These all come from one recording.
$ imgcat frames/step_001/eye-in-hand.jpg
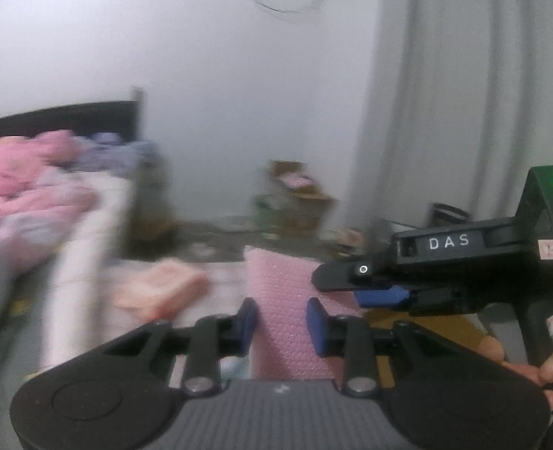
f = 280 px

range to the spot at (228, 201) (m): 2.07
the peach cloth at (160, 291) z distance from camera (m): 0.49
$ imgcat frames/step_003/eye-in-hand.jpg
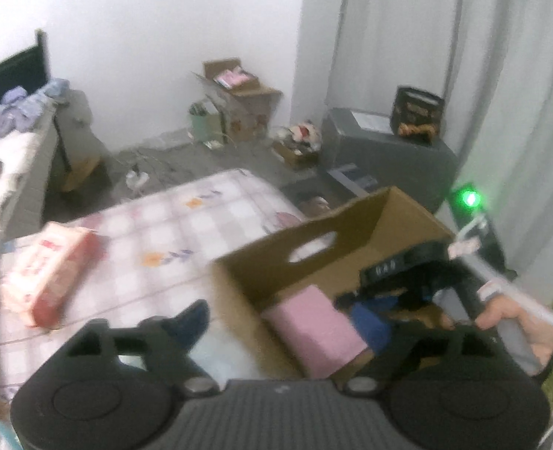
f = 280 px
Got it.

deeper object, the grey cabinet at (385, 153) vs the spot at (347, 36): spot at (347, 36)
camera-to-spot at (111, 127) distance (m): 1.44
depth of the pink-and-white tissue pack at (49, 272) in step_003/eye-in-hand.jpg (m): 0.29
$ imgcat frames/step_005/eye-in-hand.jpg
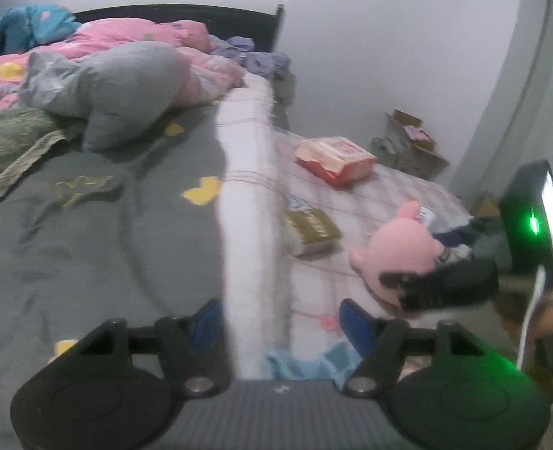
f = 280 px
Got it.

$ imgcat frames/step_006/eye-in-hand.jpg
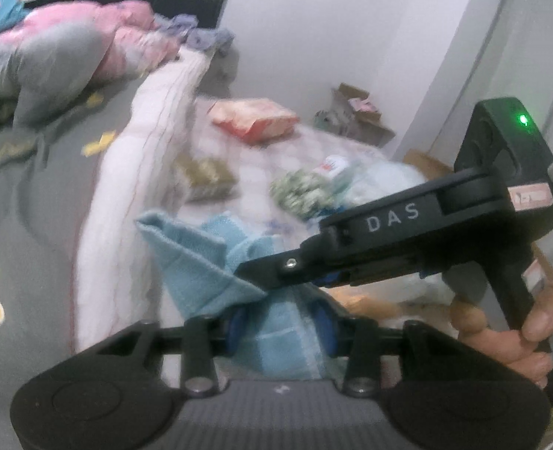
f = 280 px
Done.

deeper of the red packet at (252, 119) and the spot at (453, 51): spot at (453, 51)
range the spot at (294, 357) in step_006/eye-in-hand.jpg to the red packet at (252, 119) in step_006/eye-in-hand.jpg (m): 0.45
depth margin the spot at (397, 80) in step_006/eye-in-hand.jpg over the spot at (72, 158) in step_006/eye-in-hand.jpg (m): 1.39
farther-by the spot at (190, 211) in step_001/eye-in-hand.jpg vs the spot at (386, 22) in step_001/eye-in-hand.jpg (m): 0.69
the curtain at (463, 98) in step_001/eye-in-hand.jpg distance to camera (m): 1.15
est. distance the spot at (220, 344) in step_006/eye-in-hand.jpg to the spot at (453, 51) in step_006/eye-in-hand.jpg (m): 1.96
